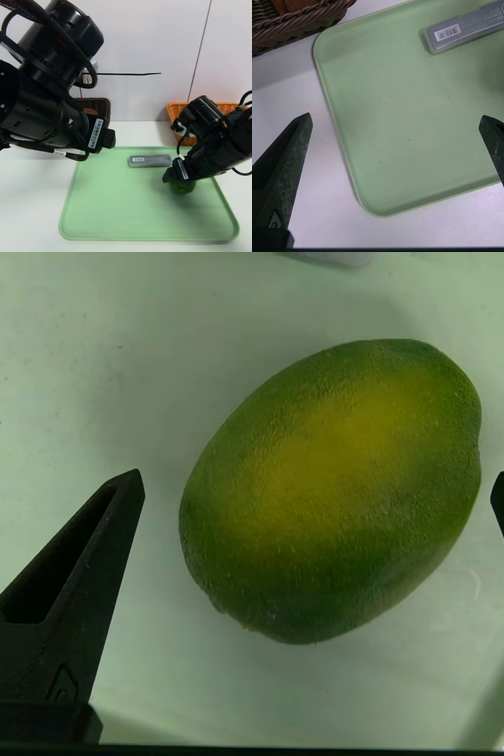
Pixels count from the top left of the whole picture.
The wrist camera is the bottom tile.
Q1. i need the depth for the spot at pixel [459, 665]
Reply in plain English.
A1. The distance between the lens and the spot at pixel [459, 665] is 6.4 inches.

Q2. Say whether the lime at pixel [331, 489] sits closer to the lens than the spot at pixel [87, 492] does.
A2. yes

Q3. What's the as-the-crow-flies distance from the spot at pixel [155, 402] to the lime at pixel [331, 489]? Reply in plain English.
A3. The straight-line distance between the spot at pixel [155, 402] and the lime at pixel [331, 489] is 3.3 inches.

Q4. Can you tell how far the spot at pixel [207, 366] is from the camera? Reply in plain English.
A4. The estimated depth of the spot at pixel [207, 366] from the camera is 5.8 inches.

